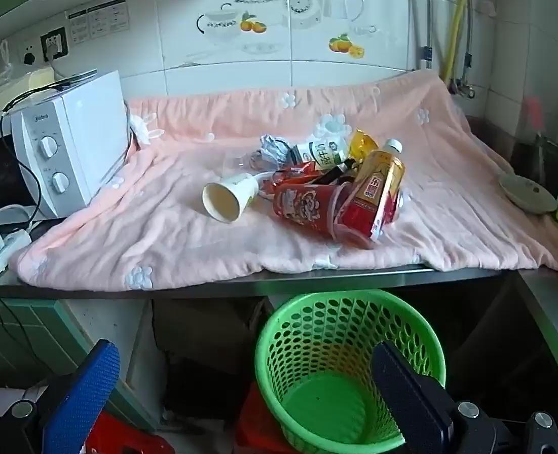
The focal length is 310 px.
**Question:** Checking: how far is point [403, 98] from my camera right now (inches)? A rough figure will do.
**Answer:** 29

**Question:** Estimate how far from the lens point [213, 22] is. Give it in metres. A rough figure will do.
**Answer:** 0.64

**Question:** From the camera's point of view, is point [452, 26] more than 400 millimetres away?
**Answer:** Yes

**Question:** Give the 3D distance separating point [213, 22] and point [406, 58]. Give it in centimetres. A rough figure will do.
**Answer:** 52

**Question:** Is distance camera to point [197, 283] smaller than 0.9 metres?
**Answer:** Yes

